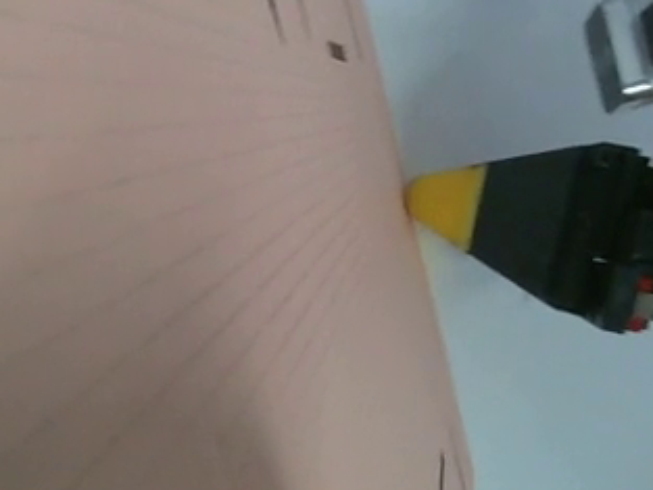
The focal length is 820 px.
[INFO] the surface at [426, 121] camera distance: 38.0 centimetres
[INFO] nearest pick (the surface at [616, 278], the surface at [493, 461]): the surface at [616, 278]
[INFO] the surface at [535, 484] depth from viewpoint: 42.4 centimetres
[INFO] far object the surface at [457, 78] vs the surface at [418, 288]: the surface at [457, 78]
